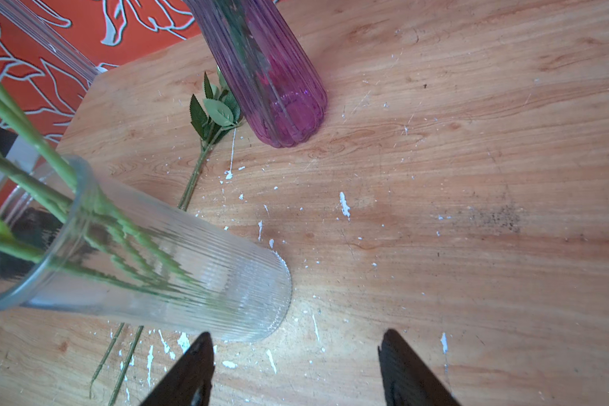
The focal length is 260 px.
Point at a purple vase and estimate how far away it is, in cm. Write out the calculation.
Location: (269, 73)
Endpoints: (215, 59), (279, 14)
Apparent span = √((279 - 215)² + (59 - 14)²) = 78 px
True span ≈ 7.5 cm
Depth = focal length × true span / apparent span = 260 × 7.5 / 78 = 25.0 cm
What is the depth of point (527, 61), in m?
0.267
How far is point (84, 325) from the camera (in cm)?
35.9
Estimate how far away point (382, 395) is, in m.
0.202
